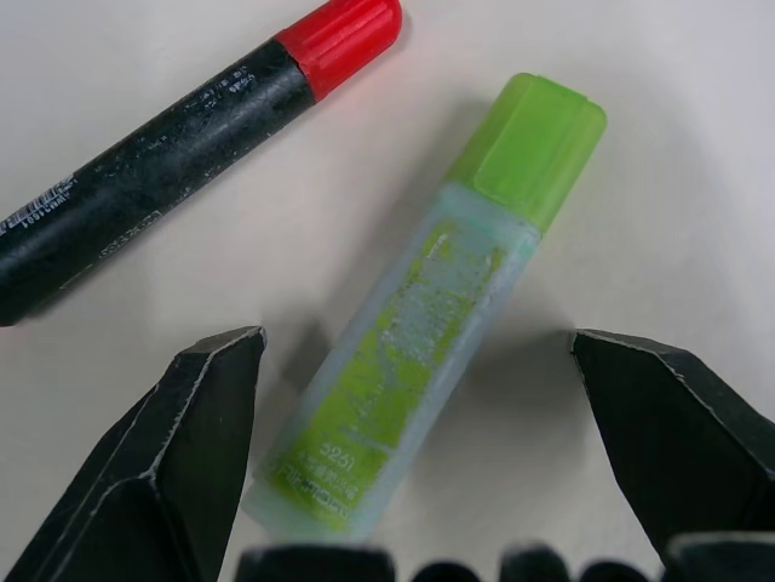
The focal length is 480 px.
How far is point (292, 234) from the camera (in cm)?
11.2
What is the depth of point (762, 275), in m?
0.11
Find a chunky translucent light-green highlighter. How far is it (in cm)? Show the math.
Position in the image: (419, 309)
Opposite edges: (375, 285), (478, 346)
Size in pixels = √((478 − 375)² + (346 − 285)²) = 120 px
True size ≈ 2.3 cm
Depth = focal length × true size / size in pixels = 480 × 2.3 / 120 = 9.2 cm
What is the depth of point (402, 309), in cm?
9.0
